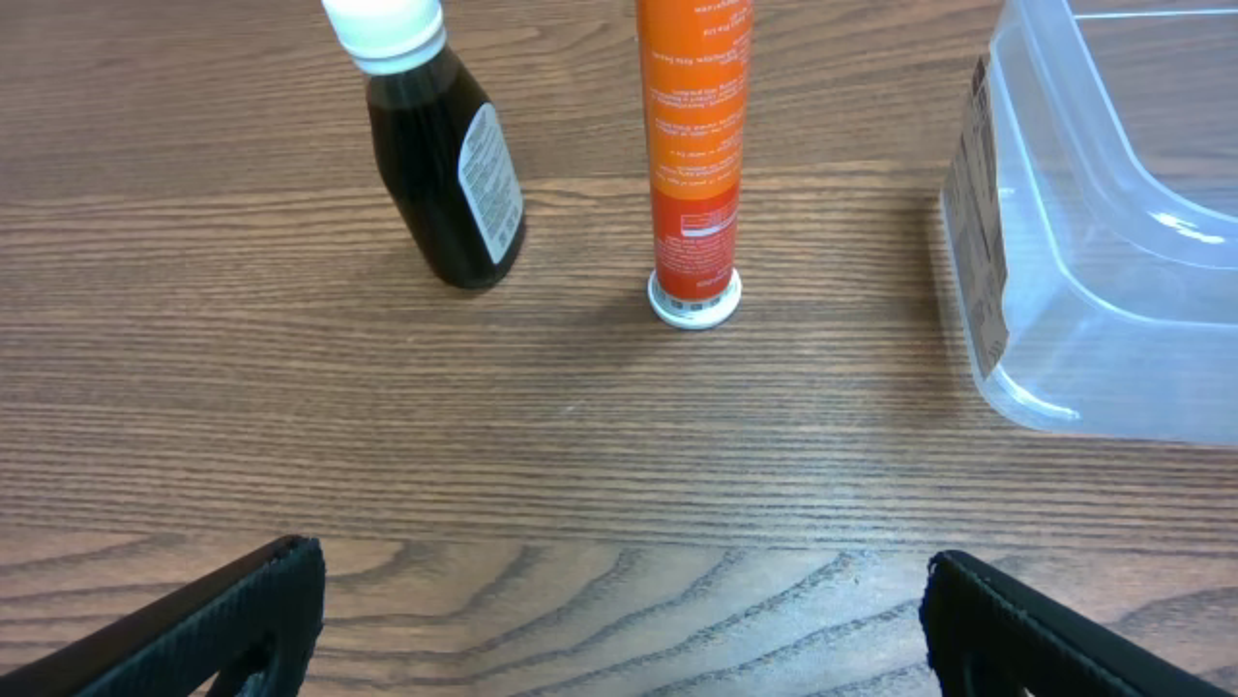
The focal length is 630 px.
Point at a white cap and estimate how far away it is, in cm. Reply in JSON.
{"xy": [389, 30], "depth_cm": 16.8}
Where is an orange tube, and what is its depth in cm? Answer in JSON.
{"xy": [693, 30], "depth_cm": 13.7}
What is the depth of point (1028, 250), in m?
0.153
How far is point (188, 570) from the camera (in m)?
0.200
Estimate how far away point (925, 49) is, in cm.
30.3
